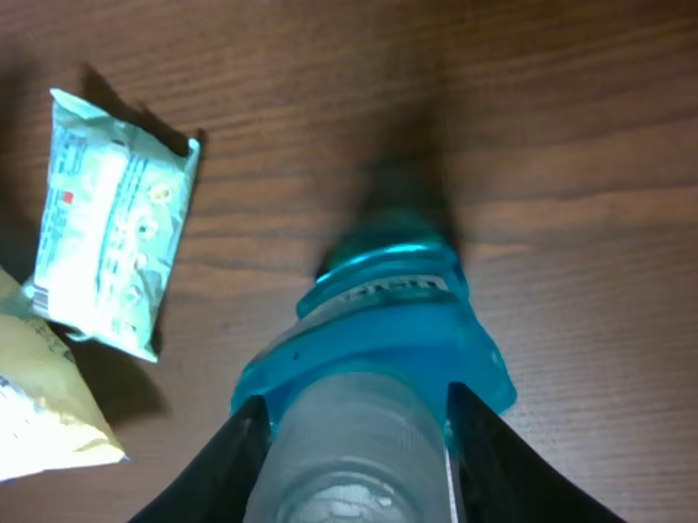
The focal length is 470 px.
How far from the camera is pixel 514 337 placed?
23.1 centimetres

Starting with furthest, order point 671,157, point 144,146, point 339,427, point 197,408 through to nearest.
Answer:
point 197,408
point 144,146
point 671,157
point 339,427

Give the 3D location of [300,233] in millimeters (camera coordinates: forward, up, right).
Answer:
(241, 14, -25)

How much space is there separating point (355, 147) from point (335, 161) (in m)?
0.012

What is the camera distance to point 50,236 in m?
0.226

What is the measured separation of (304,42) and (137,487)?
271mm

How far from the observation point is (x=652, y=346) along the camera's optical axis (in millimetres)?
221

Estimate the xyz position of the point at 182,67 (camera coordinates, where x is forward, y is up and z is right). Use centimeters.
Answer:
(23.8, 9.9, -8.5)

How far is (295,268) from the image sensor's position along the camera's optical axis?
0.244 m

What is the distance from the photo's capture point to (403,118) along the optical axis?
0.734 feet

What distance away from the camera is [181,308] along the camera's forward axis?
259mm

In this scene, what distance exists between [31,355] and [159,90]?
15.2cm

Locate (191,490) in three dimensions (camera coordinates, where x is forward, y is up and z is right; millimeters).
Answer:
(62, -30, -21)

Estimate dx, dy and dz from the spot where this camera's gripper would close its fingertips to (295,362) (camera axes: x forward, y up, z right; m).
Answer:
(0.006, 0.013, -0.010)

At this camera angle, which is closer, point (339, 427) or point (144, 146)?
point (339, 427)

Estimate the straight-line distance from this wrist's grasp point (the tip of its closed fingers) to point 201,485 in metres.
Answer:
0.037

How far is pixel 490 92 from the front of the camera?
21.5 cm

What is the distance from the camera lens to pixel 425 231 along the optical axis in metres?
0.230

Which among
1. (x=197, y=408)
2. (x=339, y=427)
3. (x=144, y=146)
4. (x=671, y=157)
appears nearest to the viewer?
(x=339, y=427)

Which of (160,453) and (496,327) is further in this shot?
(160,453)

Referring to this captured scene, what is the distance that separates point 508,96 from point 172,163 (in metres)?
0.161

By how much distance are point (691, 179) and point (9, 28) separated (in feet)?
1.146

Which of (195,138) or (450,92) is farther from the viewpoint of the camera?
(195,138)

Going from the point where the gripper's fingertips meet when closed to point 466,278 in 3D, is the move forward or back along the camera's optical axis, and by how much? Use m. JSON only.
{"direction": "forward", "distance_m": 0.133}

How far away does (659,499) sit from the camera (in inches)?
9.12

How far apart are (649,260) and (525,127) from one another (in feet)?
0.273

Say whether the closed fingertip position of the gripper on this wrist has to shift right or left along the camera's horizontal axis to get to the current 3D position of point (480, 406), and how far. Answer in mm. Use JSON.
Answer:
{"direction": "right", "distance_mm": 24}
